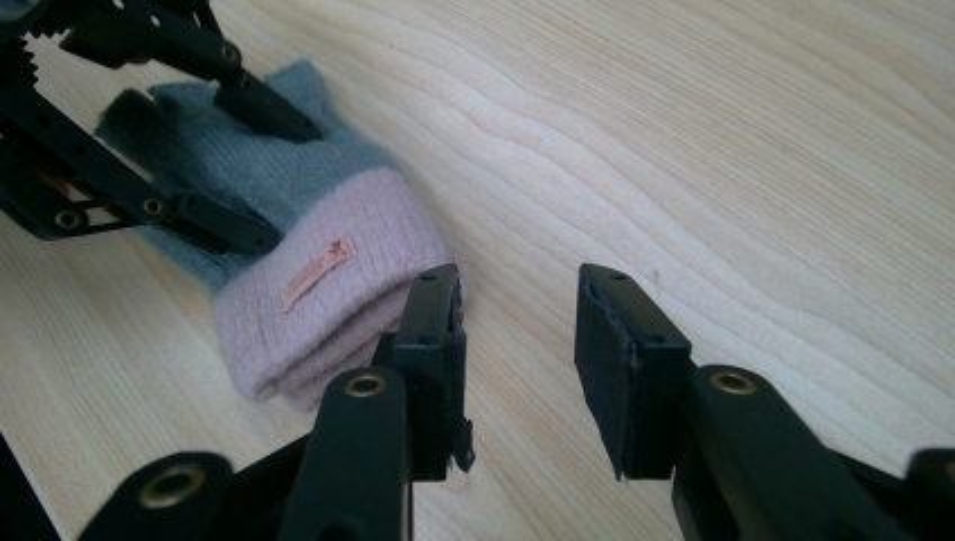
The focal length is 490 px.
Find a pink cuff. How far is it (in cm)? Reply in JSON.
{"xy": [307, 309], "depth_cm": 16.1}
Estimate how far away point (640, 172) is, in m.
0.20
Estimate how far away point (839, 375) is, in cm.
16.4
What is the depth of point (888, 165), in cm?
18.6
